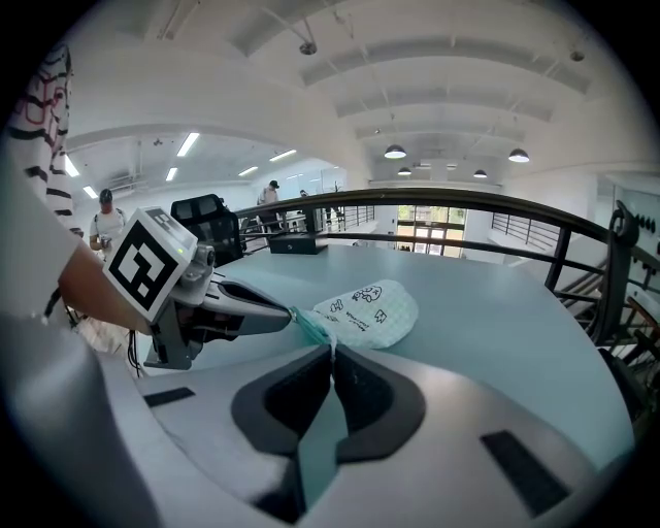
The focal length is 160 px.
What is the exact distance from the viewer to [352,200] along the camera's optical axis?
2.465ft

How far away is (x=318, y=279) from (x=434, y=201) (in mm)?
596

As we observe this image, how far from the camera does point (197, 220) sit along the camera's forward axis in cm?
82.9

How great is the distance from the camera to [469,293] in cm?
31.4

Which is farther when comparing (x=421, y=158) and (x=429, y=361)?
(x=421, y=158)

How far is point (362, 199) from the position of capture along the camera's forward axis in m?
0.724

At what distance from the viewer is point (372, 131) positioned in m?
3.940

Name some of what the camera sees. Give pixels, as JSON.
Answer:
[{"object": "pouch", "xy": [369, 312]}]

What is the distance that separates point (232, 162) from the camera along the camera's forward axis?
13.637 feet

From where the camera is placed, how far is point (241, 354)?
21.1 centimetres

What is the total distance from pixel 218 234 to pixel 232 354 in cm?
103.0

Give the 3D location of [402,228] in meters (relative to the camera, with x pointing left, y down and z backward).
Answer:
(-3.104, -1.673, -6.490)

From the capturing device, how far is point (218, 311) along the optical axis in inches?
4.81

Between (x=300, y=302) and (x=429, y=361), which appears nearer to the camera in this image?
(x=429, y=361)

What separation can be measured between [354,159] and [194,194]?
222.20 inches

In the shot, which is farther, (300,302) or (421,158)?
(421,158)

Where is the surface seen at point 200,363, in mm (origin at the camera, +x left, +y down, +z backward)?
(213, 157, -181)

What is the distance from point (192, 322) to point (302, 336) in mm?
170
